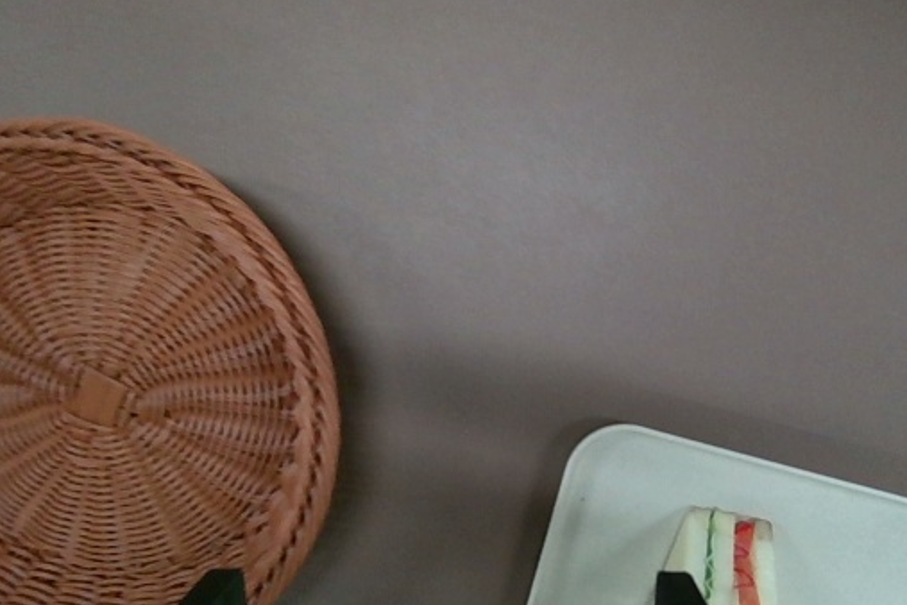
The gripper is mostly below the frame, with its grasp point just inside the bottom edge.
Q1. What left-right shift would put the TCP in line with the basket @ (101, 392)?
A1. 0.218 metres to the left

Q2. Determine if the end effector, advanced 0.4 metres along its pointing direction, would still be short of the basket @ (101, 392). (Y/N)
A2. N

